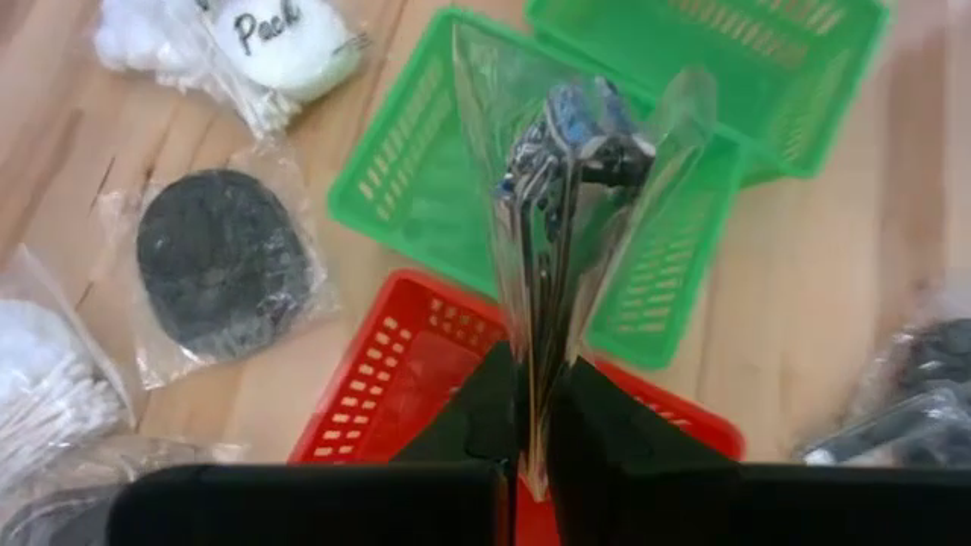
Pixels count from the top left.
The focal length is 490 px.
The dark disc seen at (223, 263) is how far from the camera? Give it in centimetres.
23.5 cm
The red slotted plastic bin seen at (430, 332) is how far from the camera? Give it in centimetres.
24.3 cm
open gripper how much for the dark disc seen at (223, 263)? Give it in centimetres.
7.4 cm
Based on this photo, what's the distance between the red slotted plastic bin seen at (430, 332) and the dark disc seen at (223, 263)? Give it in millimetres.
105 mm
